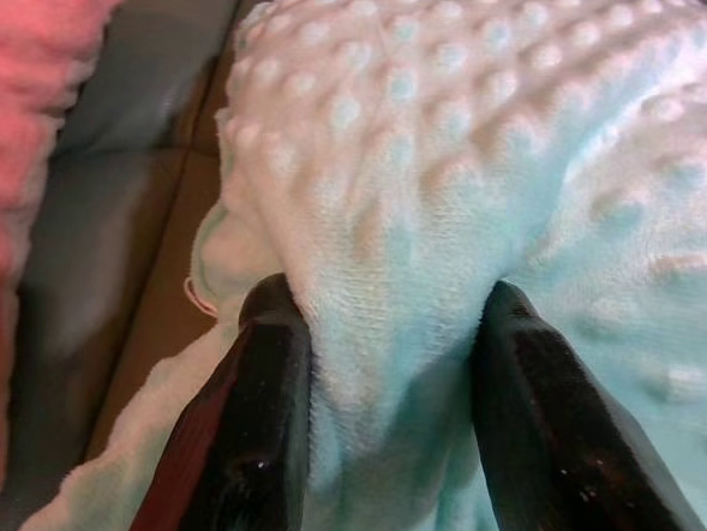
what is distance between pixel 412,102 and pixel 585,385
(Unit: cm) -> 6.4 centimetres.
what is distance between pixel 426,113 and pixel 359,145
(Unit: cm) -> 1.6 centimetres.
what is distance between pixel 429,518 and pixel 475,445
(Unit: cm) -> 1.7 centimetres.
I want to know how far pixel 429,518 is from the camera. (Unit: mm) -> 91 millimetres.
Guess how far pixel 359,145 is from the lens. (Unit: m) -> 0.094 metres.
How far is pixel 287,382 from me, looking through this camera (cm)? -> 6.6 centimetres.
